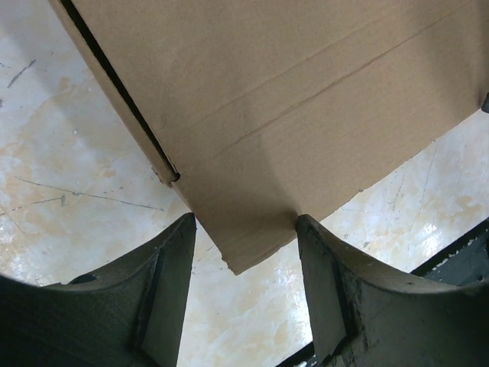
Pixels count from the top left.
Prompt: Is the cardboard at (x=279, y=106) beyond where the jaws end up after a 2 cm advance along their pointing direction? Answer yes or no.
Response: yes

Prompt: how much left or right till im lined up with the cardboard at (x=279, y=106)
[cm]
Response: right by 1.3 cm

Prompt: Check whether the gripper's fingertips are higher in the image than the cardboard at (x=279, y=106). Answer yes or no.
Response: no

